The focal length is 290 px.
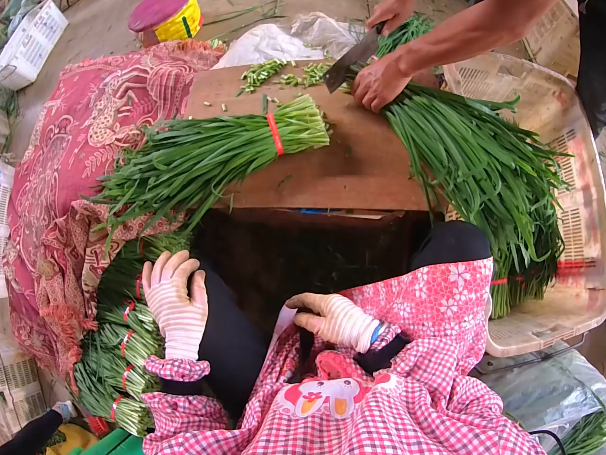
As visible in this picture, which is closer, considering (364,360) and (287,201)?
(364,360)

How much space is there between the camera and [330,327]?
403 mm

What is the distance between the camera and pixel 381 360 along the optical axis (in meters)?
0.373

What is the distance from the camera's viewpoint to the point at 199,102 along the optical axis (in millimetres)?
636

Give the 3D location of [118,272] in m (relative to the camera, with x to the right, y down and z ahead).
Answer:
(-0.539, 0.126, 0.710)

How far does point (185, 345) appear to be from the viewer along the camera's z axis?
37.0 cm

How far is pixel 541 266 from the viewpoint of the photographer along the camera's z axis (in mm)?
665

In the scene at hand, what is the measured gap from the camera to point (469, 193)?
1.400 feet

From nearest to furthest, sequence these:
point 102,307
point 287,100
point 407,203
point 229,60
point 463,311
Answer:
point 463,311 → point 407,203 → point 287,100 → point 102,307 → point 229,60

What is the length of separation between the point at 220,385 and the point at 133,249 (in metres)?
0.454

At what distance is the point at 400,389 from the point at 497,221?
33.5 cm

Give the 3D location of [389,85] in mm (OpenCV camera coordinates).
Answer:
(156, -264, 474)

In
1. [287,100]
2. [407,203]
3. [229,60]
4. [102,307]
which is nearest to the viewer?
[407,203]

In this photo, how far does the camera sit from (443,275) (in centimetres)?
38.3

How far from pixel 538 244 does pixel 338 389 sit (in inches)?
29.32

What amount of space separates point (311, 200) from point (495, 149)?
362mm

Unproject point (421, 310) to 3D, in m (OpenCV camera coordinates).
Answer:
(0.181, 0.127, 0.403)

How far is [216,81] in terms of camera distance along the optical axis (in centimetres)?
63.9

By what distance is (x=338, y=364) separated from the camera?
0.400 meters

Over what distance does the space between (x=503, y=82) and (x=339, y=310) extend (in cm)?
75.1

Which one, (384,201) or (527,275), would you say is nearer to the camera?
(384,201)

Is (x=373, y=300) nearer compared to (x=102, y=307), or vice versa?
(x=373, y=300)

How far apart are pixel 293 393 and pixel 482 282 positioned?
311 mm
